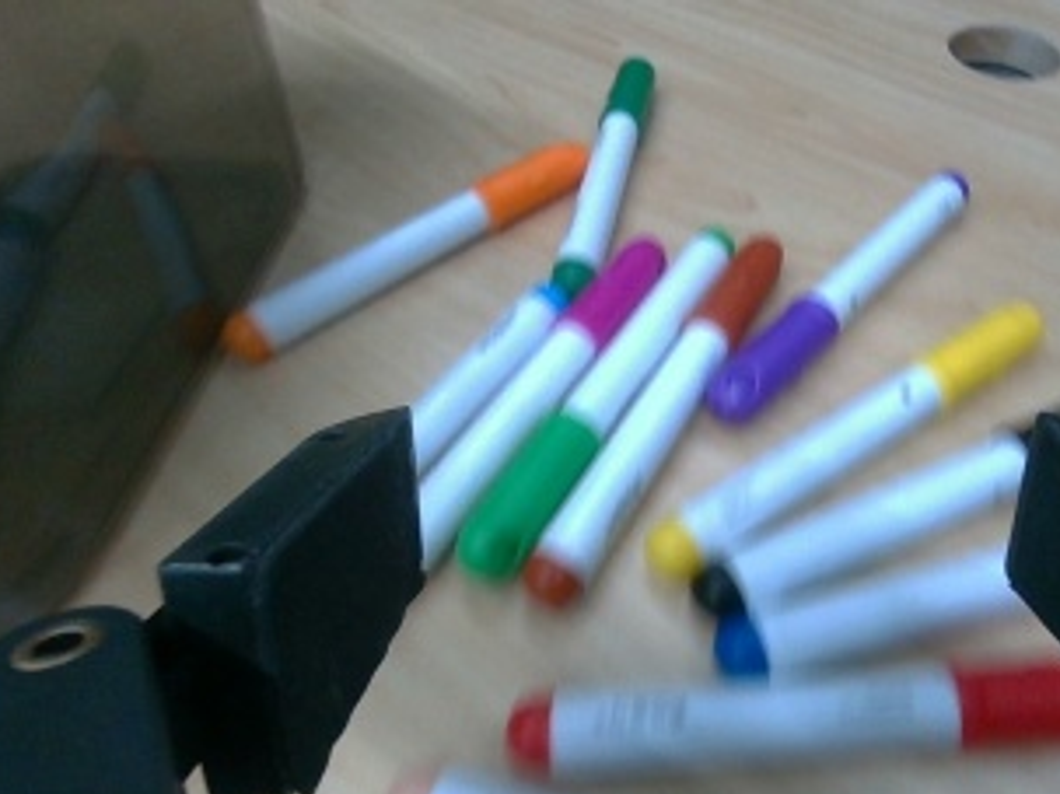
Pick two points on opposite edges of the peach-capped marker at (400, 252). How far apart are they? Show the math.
Real size ≈ 13.6 cm
Endpoints: (227, 348), (585, 151)
Size in the image = √((585 − 227)² + (348 − 151)²) = 409 px
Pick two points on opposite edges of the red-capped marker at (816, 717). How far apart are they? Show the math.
Real size ≈ 1.4 cm
Endpoints: (814, 683), (819, 756)
Size in the image = √((819 − 814)² + (756 − 683)²) = 73 px
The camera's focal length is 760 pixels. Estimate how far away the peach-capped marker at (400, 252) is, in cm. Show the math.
Depth = focal length × real size / size in the image = 760 × 13.6 / 409 = 25.3 cm
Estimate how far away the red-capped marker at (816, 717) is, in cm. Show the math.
Depth = focal length × real size / size in the image = 760 × 1.4 / 73 = 14.6 cm
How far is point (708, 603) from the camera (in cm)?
17.1
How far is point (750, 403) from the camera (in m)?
0.203
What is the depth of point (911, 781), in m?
0.156
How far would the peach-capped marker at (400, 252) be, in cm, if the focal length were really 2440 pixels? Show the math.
Depth = focal length × real size / size in the image = 2440 × 13.6 / 409 = 81.1 cm
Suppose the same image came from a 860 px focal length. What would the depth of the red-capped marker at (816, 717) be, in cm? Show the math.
Depth = focal length × real size / size in the image = 860 × 1.4 / 73 = 16.5 cm
